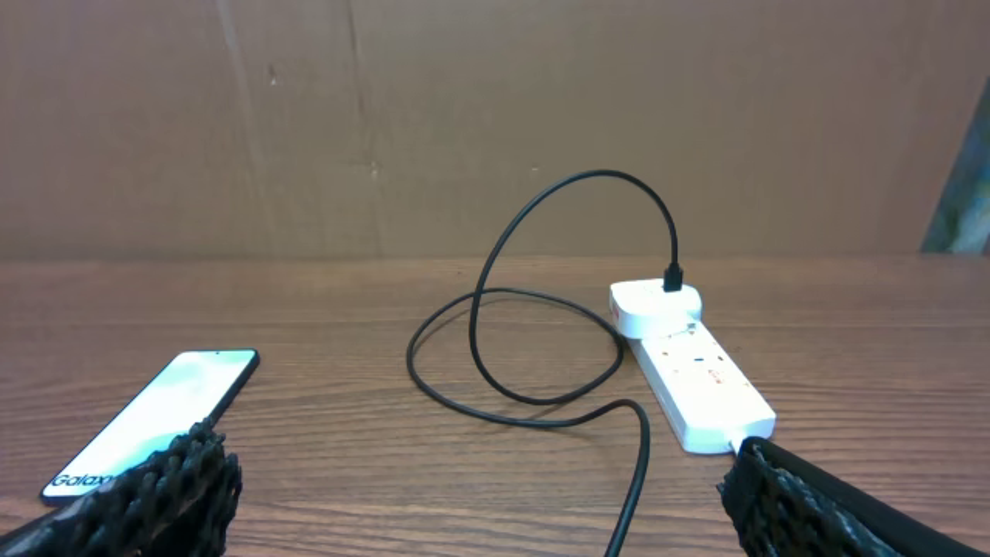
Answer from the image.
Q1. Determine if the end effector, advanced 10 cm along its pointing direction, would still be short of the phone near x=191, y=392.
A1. Yes.

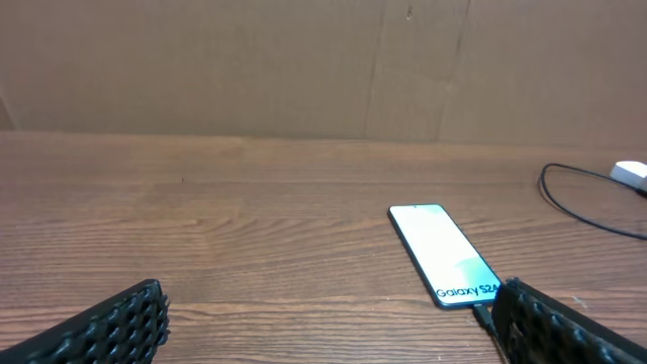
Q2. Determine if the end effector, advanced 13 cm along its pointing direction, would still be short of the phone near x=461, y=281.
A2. Yes.

